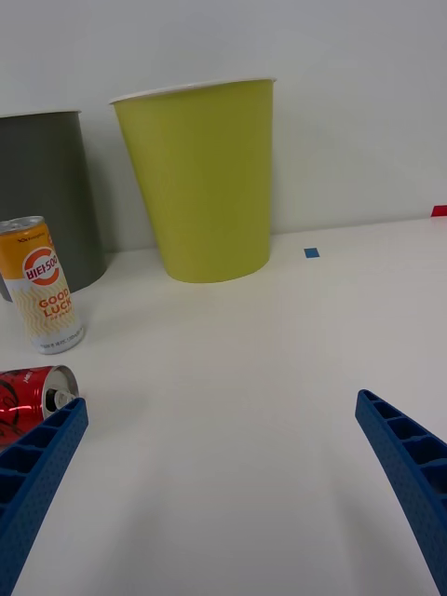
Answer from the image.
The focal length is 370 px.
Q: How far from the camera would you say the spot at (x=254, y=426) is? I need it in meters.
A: 0.263 m
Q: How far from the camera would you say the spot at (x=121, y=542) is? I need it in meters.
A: 0.201 m
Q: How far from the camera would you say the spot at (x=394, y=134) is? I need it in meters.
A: 0.565 m
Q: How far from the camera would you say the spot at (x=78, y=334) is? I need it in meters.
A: 0.394 m
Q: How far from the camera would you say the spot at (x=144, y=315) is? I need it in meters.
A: 0.434 m
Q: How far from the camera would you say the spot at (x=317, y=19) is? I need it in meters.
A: 0.495 m
